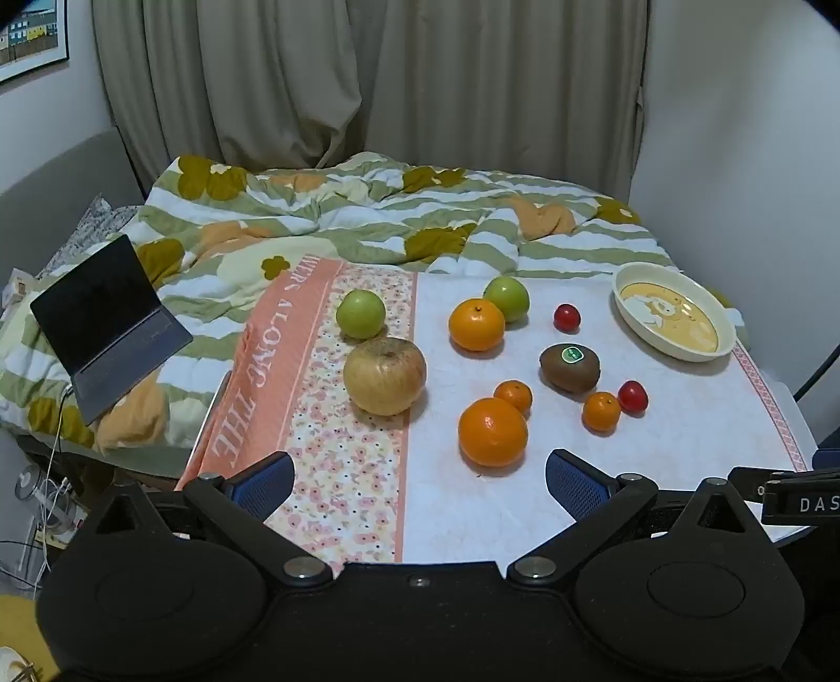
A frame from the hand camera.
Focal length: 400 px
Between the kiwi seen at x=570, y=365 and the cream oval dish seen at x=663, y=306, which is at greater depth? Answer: The cream oval dish.
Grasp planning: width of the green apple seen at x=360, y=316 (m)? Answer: Approximately 0.050 m.
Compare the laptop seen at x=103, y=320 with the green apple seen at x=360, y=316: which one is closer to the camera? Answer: The green apple.
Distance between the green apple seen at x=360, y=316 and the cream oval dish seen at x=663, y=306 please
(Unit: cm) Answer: Approximately 42.3 cm.
